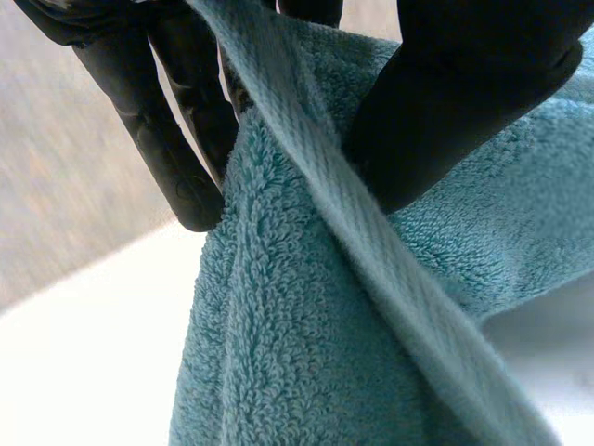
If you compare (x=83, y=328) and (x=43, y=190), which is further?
(x=43, y=190)

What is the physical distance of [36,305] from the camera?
0.604 meters

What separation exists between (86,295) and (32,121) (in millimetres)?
294

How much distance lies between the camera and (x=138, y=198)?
691 millimetres

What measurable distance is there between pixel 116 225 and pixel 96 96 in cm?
23.0

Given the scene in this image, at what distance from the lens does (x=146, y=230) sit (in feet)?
2.333

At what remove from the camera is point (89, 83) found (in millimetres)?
608

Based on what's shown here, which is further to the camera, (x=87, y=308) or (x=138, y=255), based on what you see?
(x=138, y=255)

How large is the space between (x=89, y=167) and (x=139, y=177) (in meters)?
0.084

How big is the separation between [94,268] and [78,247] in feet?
0.158

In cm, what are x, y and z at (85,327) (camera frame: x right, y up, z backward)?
(-29.3, -14.0, -49.9)

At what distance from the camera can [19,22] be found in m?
0.549

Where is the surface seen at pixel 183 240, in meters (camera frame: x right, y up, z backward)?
(-0.204, -0.025, -0.648)

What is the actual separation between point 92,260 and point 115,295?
16.5cm

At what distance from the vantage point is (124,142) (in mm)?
656

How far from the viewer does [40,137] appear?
592 mm

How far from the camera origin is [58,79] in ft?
1.925

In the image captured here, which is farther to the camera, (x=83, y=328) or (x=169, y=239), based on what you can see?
(x=169, y=239)

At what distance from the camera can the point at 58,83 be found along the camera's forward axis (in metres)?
0.588

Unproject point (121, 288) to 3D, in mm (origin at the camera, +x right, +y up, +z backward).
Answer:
(-275, -97, -564)

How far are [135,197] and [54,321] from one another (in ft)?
0.831
